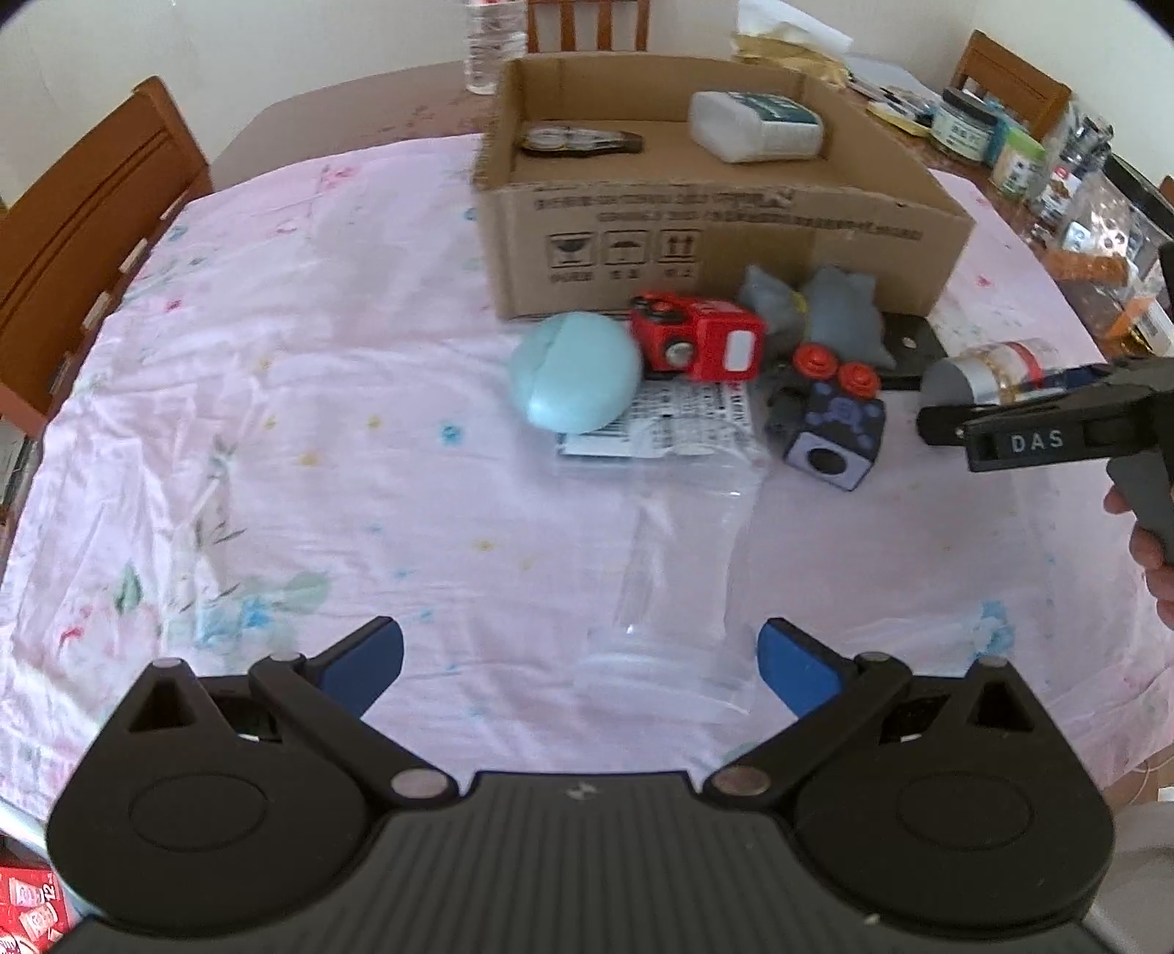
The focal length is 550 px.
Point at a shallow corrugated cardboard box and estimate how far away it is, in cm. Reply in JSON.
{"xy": [706, 220], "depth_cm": 20.8}
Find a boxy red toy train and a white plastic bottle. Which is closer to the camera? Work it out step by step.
Boxy red toy train: at (696, 336), depth: about 20.7 cm
White plastic bottle: at (756, 125), depth: about 29.0 cm
Compare the depths: 20.7 < 29.0
Closer to the camera: boxy red toy train
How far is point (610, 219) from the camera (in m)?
0.206
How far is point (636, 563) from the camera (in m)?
0.197
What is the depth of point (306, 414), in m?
0.228
